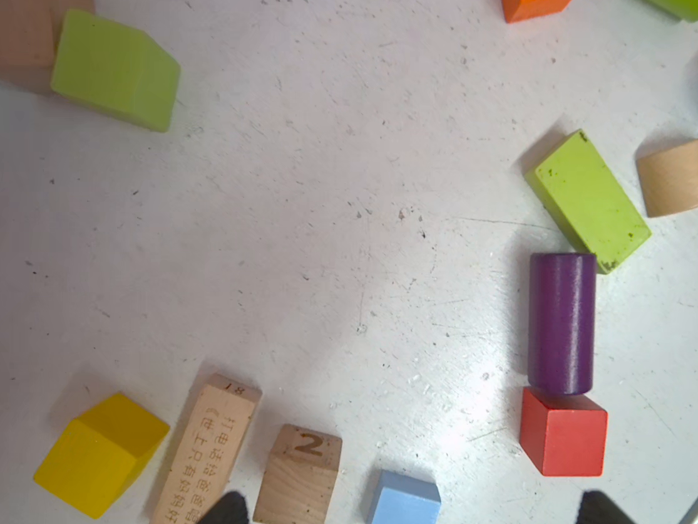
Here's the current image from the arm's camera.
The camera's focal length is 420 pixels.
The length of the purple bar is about 59 mm.
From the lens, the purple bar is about 184 mm away.
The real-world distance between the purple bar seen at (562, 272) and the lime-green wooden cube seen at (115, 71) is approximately 192 mm.
